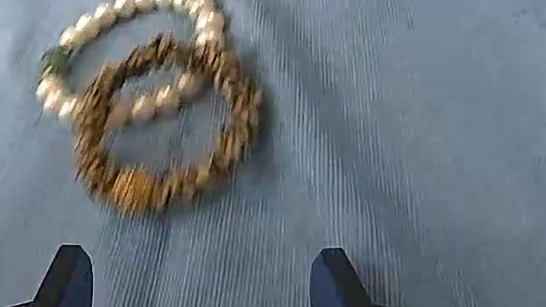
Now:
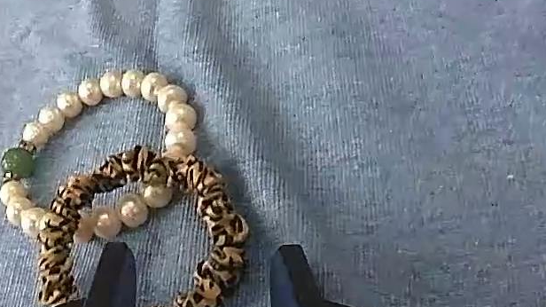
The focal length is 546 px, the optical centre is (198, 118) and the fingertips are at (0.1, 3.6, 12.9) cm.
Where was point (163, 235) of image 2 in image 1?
[193, 121]
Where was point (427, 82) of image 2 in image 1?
[423, 6]
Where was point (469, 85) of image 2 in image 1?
[460, 9]
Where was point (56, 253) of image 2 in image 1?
[95, 132]
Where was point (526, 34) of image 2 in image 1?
out of view
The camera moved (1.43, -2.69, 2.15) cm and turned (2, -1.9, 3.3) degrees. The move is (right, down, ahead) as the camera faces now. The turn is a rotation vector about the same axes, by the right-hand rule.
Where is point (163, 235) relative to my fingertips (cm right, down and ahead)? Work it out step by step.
In image 1: (193, 121)
Lens distortion: small
Corrected for the turn = (193, 121) rotated by (-2, 1.9, -3.3) degrees = (212, 140)
Shift in y = 140 - 235 = -95 px
Pixels from centre = 140 - 118 = 22 px
Depth = (focal length * move down - pixels from centre * move ahead) / shift = (546 * (-2.69) - 22 * 2.15) / (-95) = (-1468.74 - 47.3) / (-95) = -1516.04 / (-95) = 16.0 cm
Right of the camera = (x - centre x) * depth / focal length = (163 - 198) * 16.0 / 546 = -1.0 cm
Down from the camera = (y - centre y) * depth / focal length = (235 - 118) * 16.0 / 546 = 3.4 cm
From the fingertips = (right, down, depth) - fingertips = (-1.0, 3.4, 16.0) - (0.1, 3.6, 12.9) = (-1.1, -0.2, 3.1) cm
Between the fingers? no
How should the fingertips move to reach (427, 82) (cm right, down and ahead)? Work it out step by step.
In image 1: (423, 6)
Lens distortion: too large to triangulate
Estimated depth ≈ 14.8 cm
Right of the camera ≈ 6.6 cm
Down from the camera ≈ -1.0 cm
From the fingertips = (right, down, depth) - fingertips = (6.6, -1.0, 14.8) - (0.1, 3.6, 12.9) = (6.5, -4.6, 1.9) cm
Between the fingers? no
